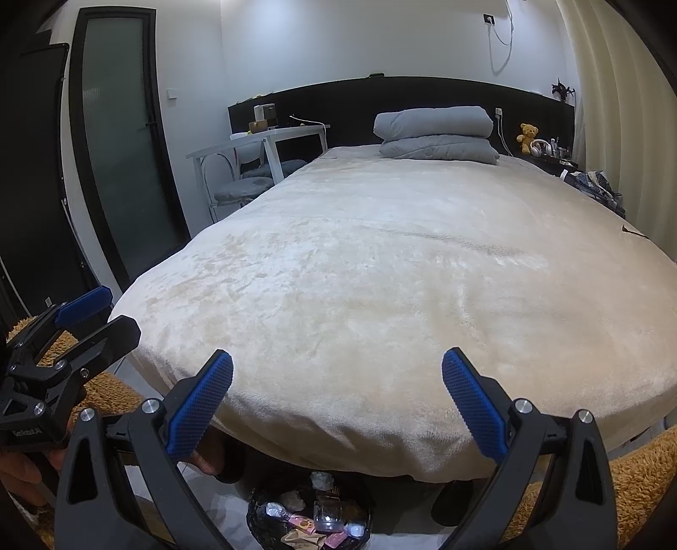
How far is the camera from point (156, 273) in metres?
0.445

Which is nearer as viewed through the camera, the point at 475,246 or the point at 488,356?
the point at 488,356

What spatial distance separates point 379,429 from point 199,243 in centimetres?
54.5

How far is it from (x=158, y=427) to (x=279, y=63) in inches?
97.79

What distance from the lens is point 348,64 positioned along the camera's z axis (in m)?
1.523

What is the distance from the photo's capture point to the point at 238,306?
338mm

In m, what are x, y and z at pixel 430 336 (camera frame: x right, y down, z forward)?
(0.103, 0.060, 0.266)

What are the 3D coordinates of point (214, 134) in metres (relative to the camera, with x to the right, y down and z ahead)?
(-1.041, -1.259, 1.805)

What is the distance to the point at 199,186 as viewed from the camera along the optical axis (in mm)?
1327

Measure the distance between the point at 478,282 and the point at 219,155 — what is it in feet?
5.942

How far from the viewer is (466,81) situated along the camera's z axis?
1.336m

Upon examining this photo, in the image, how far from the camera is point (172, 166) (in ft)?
4.761

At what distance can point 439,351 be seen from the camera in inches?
9.81

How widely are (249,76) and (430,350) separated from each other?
2553 mm

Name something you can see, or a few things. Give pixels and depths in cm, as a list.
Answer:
- bed (402, 275): 35.5 cm

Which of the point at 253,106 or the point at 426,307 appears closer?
the point at 426,307

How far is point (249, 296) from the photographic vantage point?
35.3 cm
